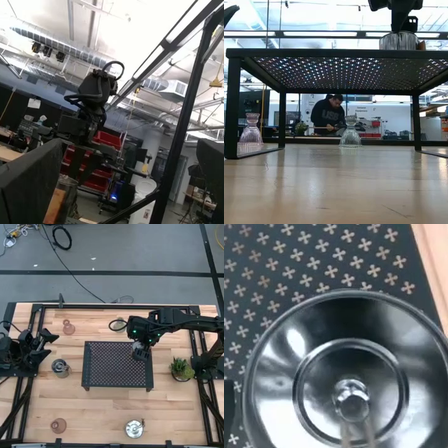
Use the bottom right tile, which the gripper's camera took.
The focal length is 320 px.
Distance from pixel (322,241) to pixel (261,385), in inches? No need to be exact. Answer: approximately 4 in
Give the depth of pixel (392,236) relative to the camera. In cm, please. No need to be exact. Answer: approximately 18 cm
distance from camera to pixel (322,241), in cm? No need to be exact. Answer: approximately 19 cm
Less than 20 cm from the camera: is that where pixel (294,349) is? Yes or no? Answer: yes
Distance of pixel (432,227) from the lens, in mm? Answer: approximately 317 mm
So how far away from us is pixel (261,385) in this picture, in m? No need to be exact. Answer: approximately 0.11 m
